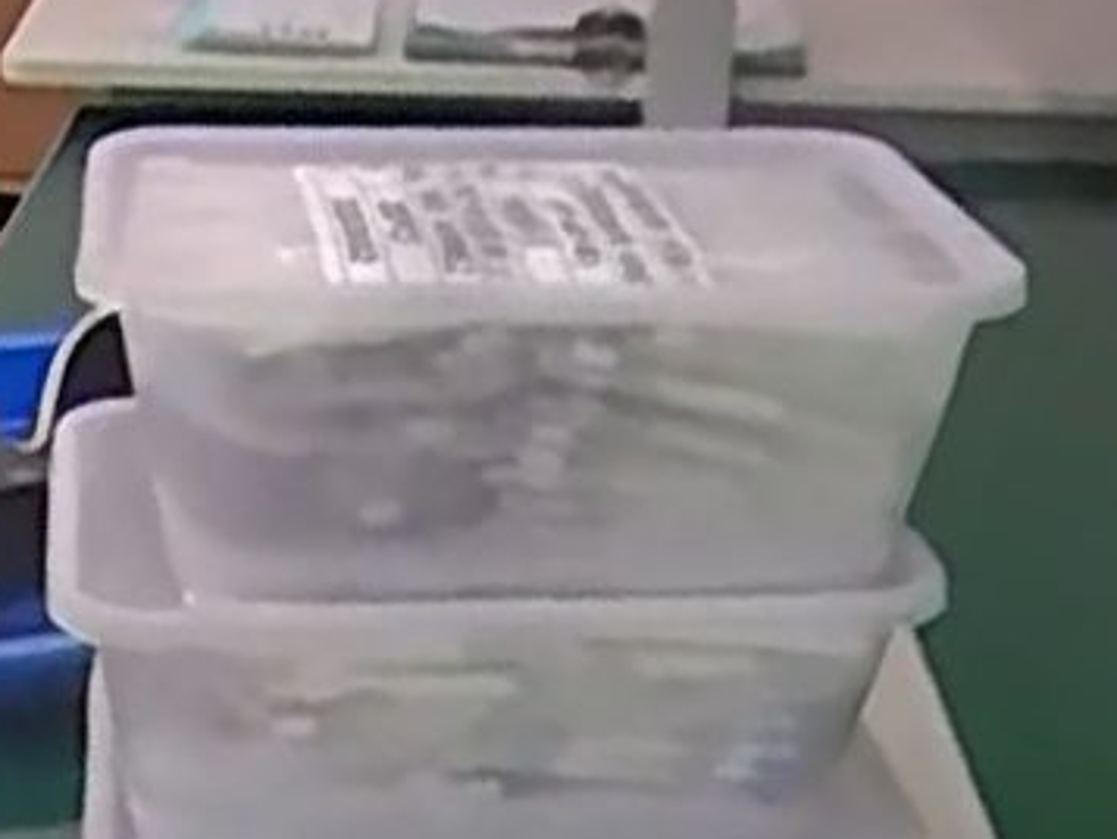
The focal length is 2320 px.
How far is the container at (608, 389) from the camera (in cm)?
46.2
